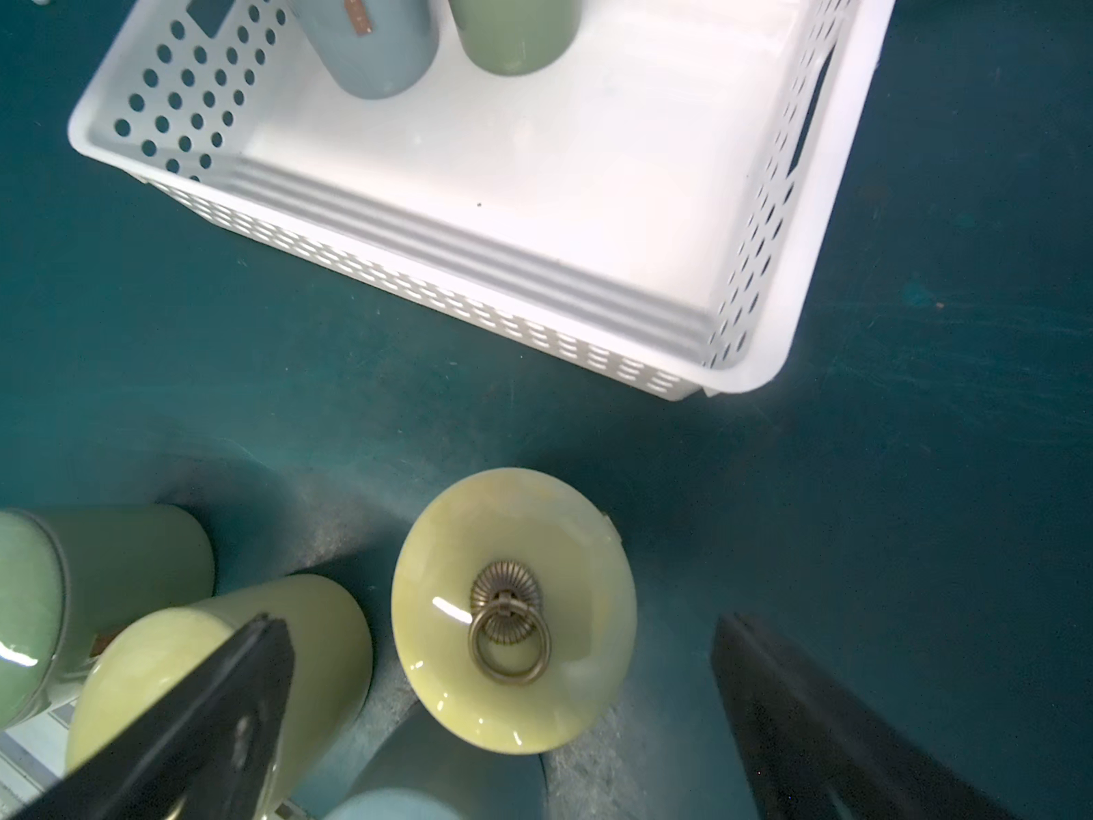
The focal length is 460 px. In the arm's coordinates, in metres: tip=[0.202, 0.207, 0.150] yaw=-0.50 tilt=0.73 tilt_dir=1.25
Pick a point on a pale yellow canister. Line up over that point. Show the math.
Pale yellow canister: pixel (510, 610)
Going straight down, the gripper lands at: (518, 612)
Gap right in the image ≈ -0.002 m
Gap up in the image ≈ 0.000 m
Image right, in the arm's axes = (cos(yaw), sin(yaw)) = (cos(-0.50), sin(-0.50)) = (0.878, -0.479)
Image up, in the arm's axes = (-sin(yaw), cos(yaw)) = (0.479, 0.878)
Move = gap right * image right + gap up * image up = -0.002 * (0.878, -0.479) + 0.000 * (0.479, 0.878) = (-0.002, 0.001) m
Target = tip + move = (0.202, 0.207) + (-0.002, 0.001) = (0.200, 0.208) m
Length of the move = sqrt((-0.002)^2 + 0.001^2) = 0.002 m
Lined up to begin with (within 0.02 m)? 0.002 < 0.02, so yes
